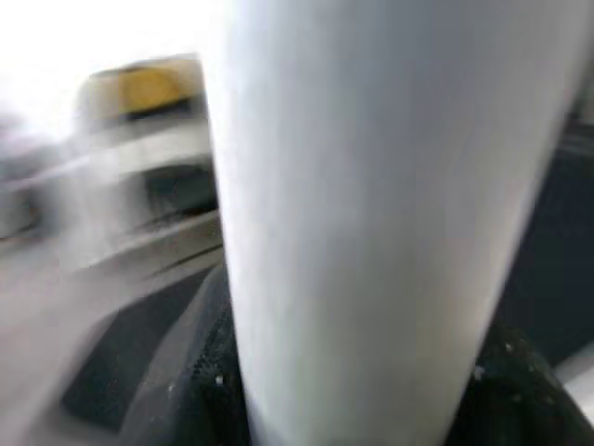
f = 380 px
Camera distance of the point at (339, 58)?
4.0 cm

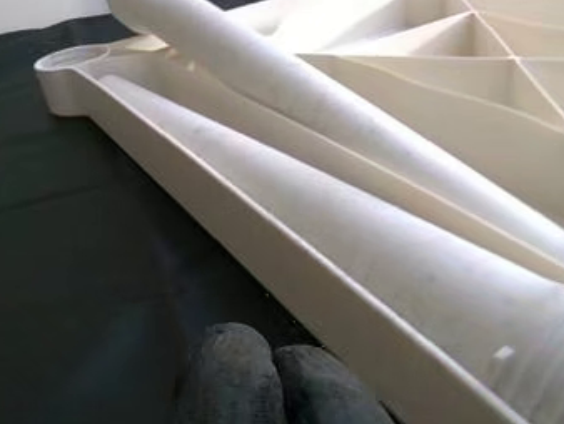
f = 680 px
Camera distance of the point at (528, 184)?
27.0 cm

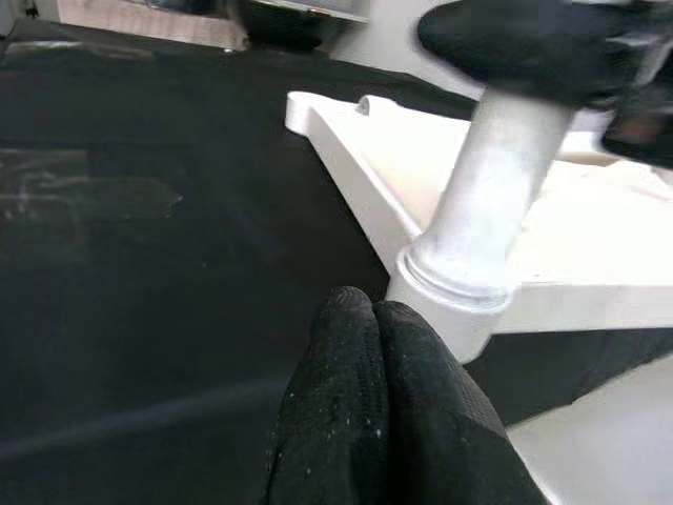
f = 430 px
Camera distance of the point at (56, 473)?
14.8 cm

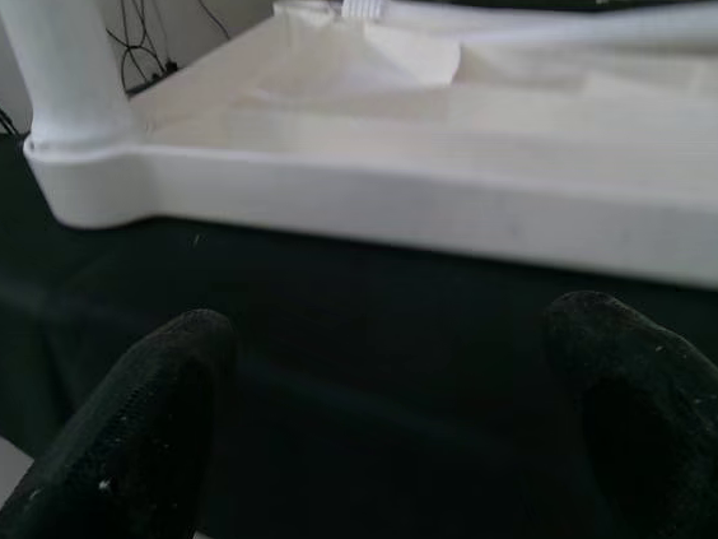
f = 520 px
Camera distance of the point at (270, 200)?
22.0 cm

